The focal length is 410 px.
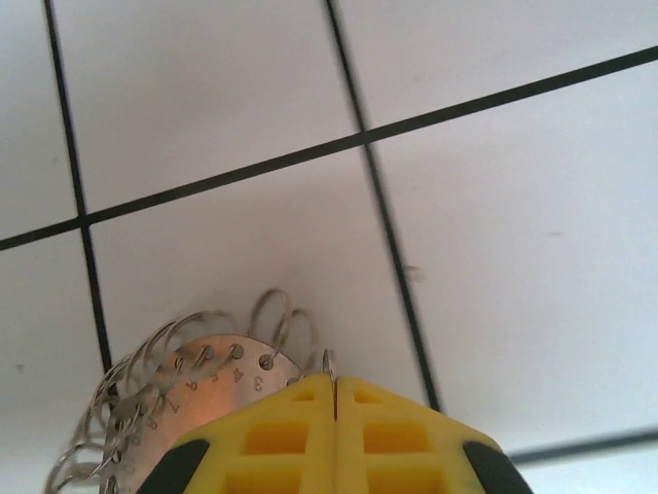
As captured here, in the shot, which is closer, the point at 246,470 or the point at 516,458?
the point at 246,470

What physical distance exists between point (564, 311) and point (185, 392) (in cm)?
11.3

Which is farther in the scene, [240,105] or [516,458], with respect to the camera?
[240,105]

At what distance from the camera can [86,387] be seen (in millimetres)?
135

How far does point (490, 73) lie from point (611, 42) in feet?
0.111

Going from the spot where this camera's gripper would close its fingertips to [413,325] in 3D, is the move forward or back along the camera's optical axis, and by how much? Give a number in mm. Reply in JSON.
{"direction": "forward", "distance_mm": 25}

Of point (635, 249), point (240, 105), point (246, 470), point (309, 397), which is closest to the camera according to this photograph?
point (246, 470)

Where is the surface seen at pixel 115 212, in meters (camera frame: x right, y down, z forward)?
(-0.073, -0.013, 0.139)

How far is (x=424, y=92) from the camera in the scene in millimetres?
124

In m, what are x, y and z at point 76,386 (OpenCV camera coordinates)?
(-0.084, 0.046, 0.136)

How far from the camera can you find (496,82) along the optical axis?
0.121 m

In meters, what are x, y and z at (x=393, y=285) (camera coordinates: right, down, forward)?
(0.020, 0.011, 0.121)

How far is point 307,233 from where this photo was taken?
127 millimetres

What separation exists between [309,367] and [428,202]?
0.201ft

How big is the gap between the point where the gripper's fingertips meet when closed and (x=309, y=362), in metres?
0.030

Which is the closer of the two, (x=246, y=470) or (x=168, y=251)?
(x=246, y=470)

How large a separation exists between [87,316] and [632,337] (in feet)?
0.547

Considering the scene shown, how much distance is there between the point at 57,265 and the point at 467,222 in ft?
0.452

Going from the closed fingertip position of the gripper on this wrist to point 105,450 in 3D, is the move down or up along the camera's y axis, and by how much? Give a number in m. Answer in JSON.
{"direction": "down", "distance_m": 0.030}

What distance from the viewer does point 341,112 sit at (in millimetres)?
128

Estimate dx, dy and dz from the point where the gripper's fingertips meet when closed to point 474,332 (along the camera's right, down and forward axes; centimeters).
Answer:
(4.1, -1.0, 2.2)

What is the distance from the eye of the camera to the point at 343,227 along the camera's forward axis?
0.125 meters

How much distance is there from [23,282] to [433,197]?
14.4 cm

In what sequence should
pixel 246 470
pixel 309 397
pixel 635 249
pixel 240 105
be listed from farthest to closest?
pixel 240 105 → pixel 635 249 → pixel 309 397 → pixel 246 470

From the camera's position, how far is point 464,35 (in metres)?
0.123

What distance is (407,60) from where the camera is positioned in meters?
0.126

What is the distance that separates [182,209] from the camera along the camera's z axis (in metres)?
0.135
